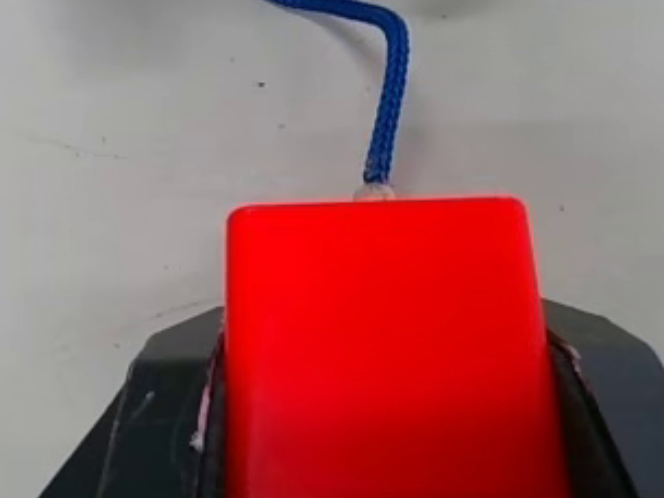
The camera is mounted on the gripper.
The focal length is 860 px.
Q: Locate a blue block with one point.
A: blue block not visible
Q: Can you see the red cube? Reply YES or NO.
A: YES
